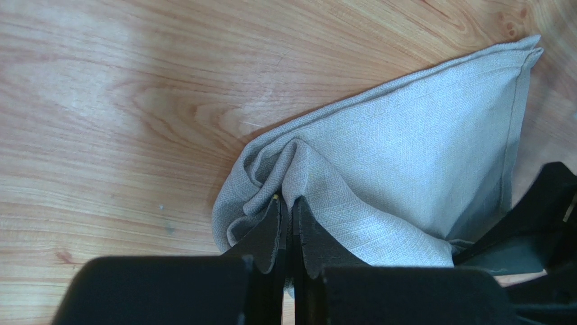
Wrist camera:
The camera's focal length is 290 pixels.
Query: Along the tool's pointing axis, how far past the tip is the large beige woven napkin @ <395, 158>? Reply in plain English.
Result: The large beige woven napkin @ <395, 158> lies ahead of the gripper tips, along the gripper axis, by 3.6cm.
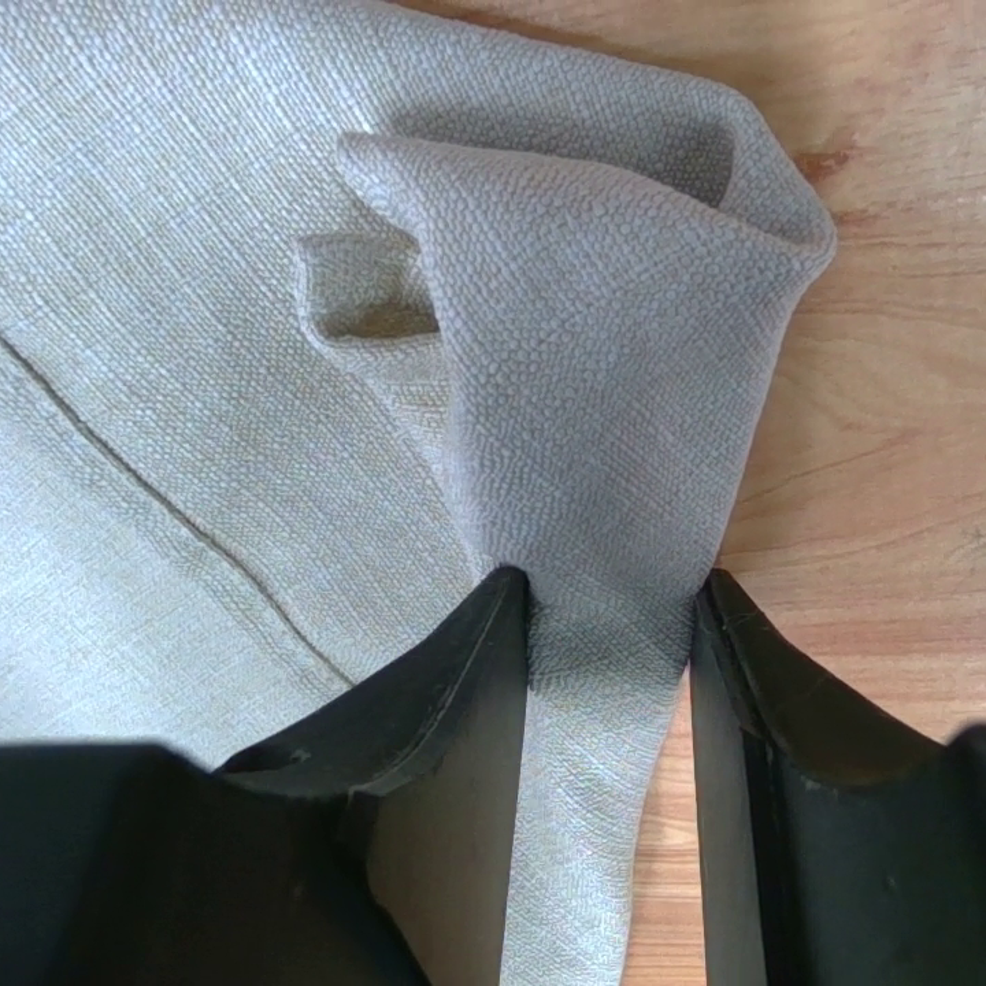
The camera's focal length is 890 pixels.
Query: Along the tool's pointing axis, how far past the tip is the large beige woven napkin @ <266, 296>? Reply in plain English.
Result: The large beige woven napkin @ <266, 296> lies ahead of the gripper tips, along the gripper axis, by 2.6cm.
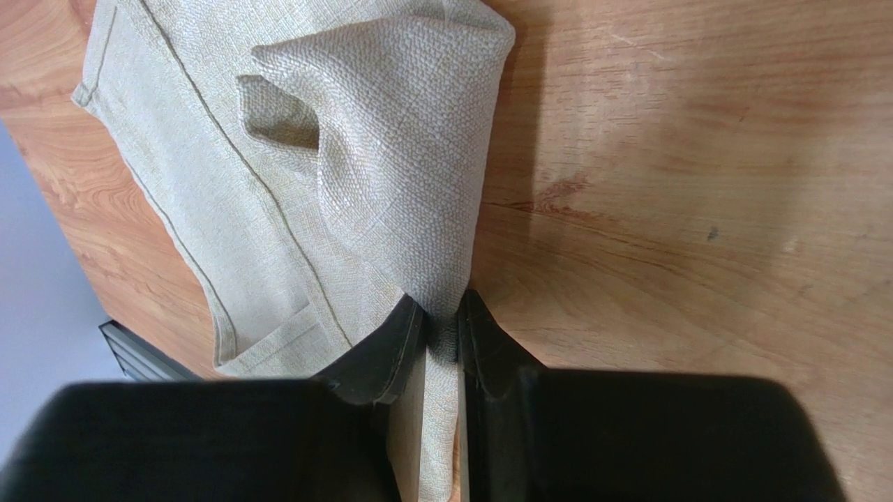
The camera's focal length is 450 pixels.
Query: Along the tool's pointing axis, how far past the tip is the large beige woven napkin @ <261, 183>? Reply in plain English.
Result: The large beige woven napkin @ <261, 183> lies ahead of the gripper tips, along the gripper axis, by 6.5cm.
